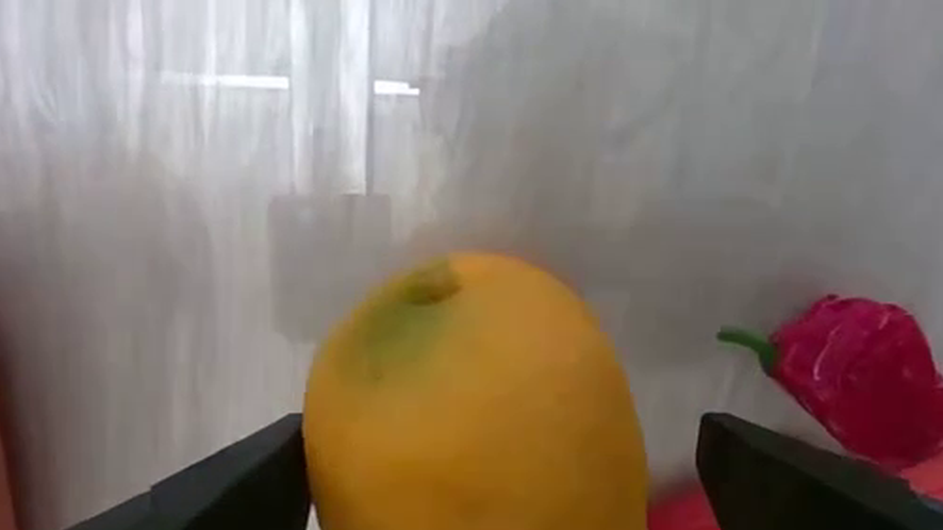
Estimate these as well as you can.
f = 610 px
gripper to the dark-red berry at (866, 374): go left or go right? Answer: right
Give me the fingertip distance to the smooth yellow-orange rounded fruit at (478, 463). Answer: approximately 1.1 inches
